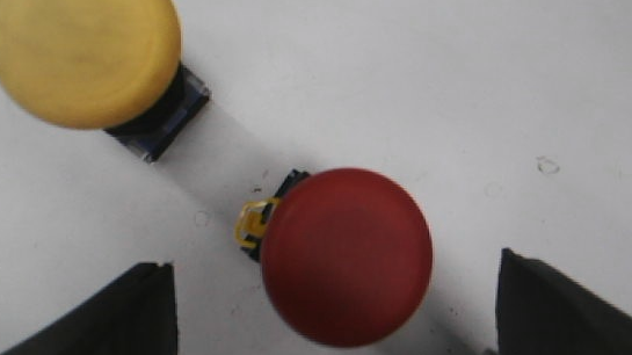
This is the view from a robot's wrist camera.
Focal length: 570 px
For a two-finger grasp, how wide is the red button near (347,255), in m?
0.037

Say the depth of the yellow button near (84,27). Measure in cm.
11.6

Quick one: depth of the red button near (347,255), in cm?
12.3

